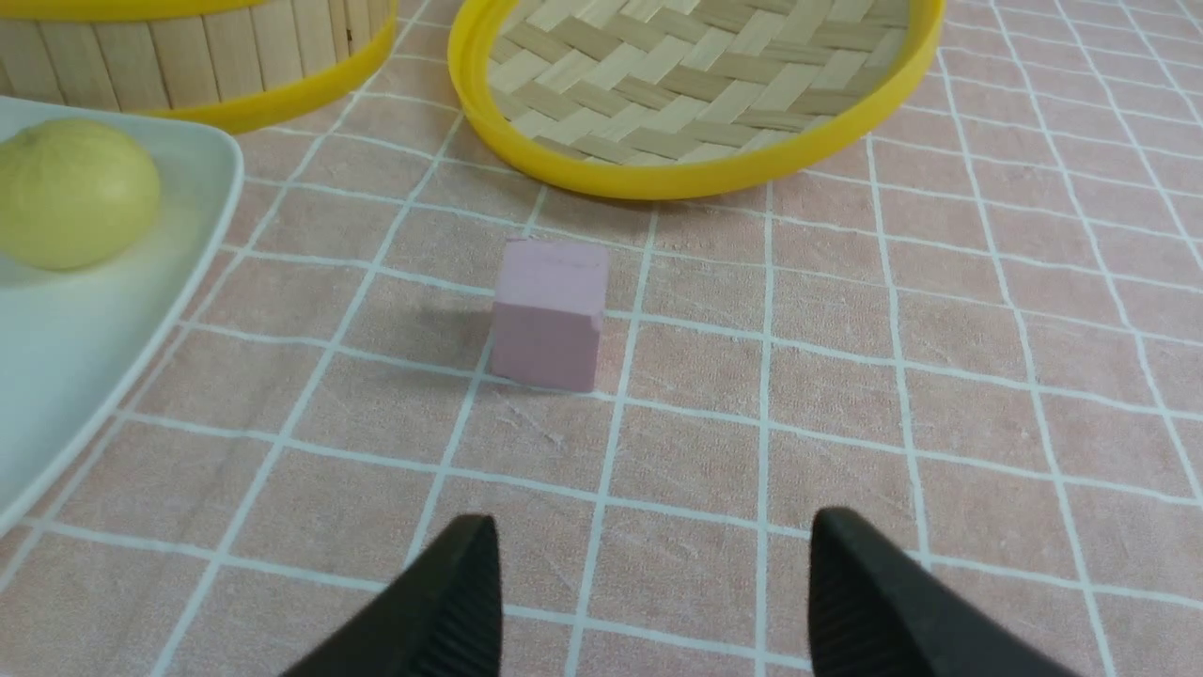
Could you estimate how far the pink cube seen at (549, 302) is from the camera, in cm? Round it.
Depth: 26 centimetres.

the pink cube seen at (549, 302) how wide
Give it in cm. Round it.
Probably around 3 centimetres.

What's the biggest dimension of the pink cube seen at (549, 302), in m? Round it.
0.05 metres.

